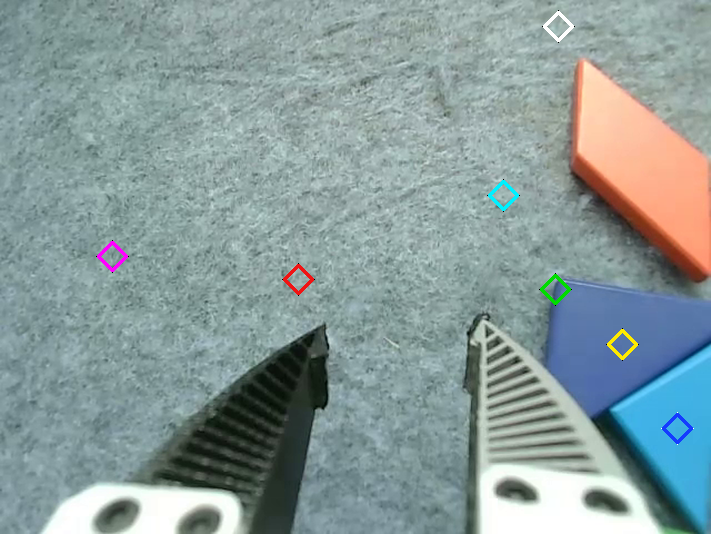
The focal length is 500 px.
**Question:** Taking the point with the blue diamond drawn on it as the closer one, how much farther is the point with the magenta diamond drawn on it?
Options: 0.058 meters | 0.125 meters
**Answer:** 0.058 meters

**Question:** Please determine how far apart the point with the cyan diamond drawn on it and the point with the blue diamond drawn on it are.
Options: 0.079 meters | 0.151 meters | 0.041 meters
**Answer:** 0.079 meters

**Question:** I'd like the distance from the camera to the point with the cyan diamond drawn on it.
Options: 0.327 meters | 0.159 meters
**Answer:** 0.159 meters

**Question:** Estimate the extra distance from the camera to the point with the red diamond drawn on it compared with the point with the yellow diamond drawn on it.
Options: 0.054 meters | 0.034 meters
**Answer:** 0.034 meters

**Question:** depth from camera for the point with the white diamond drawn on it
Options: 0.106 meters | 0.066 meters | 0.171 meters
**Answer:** 0.171 meters

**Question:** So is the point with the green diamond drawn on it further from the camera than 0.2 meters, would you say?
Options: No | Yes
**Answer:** No

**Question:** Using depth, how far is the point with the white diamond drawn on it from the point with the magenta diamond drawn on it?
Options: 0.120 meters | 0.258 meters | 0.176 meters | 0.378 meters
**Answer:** 0.176 meters

